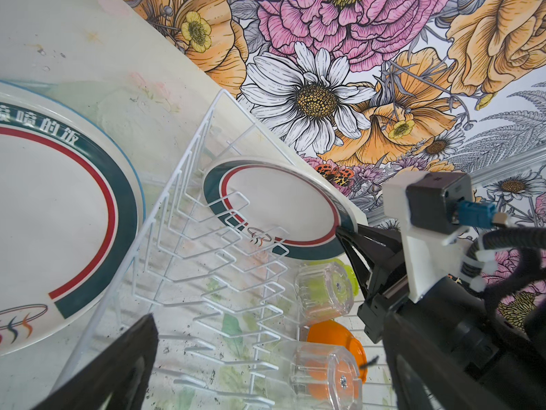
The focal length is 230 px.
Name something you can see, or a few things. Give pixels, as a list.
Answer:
- teal-and-red plate (281,206)

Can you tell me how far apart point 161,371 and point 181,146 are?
0.897 ft

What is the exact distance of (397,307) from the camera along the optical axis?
0.19m

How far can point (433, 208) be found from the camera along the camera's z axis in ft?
0.50

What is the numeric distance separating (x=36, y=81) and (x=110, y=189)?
0.473ft

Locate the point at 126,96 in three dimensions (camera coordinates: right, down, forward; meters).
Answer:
(-0.207, -0.143, 0.319)

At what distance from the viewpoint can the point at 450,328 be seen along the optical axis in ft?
0.57

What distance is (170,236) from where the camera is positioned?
29.5 centimetres

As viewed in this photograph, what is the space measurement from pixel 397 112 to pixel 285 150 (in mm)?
297

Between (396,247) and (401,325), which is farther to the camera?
(396,247)

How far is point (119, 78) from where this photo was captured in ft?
1.05

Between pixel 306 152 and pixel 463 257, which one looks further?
pixel 306 152

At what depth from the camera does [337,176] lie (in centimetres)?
77.6

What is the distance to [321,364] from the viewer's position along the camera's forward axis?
0.28 m

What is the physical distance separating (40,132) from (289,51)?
427mm

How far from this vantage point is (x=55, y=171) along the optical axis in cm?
21.1

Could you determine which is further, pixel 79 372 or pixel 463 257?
pixel 463 257

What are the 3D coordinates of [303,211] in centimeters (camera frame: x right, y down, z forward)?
(3.5, 0.6, 26.7)
